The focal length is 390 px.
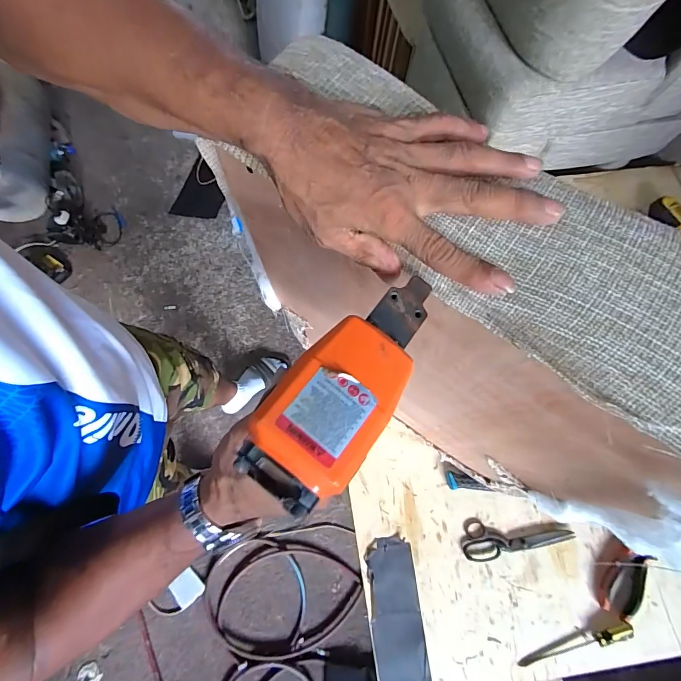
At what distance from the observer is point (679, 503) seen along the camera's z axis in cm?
26.7

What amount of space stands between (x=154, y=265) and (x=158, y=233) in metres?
0.143

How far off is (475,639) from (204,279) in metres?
1.286

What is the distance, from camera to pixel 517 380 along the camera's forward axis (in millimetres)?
317

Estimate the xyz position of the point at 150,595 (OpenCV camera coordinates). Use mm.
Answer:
(-151, 203, 307)

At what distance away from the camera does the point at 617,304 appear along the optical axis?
236 mm

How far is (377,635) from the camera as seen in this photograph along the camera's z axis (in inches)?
24.73

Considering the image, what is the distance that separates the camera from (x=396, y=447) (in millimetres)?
742

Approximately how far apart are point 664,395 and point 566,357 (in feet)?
0.168

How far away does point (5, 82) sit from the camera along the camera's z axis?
4.459 ft

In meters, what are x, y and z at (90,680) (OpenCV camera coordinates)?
(-0.619, 0.839, 0.948)

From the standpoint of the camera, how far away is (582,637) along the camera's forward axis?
63.7 centimetres

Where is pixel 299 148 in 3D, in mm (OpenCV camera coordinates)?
(-25, -115, 232)

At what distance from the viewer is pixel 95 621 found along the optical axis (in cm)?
30.0

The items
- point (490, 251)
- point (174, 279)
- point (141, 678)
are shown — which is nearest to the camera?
point (490, 251)

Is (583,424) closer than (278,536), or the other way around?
(583,424)

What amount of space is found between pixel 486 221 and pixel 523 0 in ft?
2.455

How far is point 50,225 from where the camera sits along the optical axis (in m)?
1.363

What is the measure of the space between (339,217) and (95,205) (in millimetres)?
1708

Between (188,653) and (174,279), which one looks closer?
(188,653)

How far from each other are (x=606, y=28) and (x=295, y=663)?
1468 millimetres

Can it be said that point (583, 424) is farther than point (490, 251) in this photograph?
Yes

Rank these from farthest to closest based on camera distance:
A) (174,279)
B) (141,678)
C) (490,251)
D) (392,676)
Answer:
1. (174,279)
2. (141,678)
3. (392,676)
4. (490,251)
